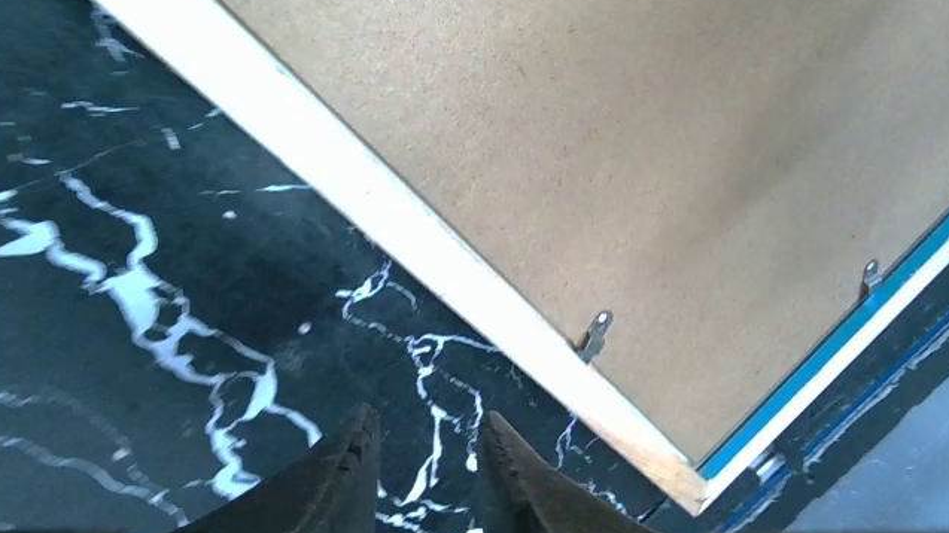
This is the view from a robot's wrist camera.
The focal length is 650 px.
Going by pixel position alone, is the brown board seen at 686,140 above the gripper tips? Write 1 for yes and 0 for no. 1
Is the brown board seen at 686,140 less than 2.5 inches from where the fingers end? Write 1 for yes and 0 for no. 0
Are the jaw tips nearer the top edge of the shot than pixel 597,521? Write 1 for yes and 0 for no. 1
